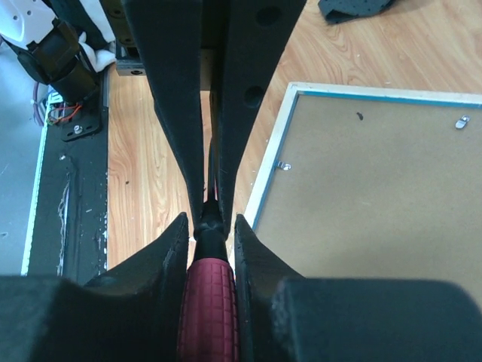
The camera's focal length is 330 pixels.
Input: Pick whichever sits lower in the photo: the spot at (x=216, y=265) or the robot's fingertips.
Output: the spot at (x=216, y=265)
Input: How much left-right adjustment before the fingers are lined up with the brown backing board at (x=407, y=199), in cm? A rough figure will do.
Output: right by 20 centimeters
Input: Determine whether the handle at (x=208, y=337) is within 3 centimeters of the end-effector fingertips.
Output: no
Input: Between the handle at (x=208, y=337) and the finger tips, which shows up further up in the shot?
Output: the finger tips
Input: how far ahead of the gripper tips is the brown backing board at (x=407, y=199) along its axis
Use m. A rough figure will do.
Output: roughly 0.12 meters
